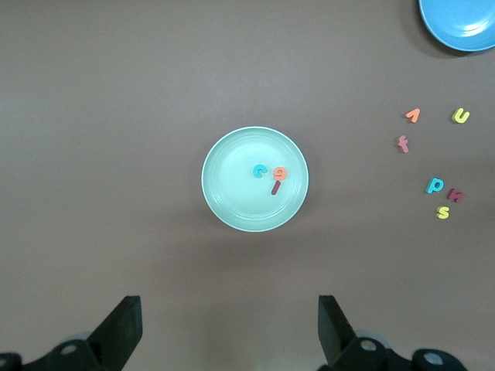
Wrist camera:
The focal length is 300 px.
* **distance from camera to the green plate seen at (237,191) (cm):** 57.4
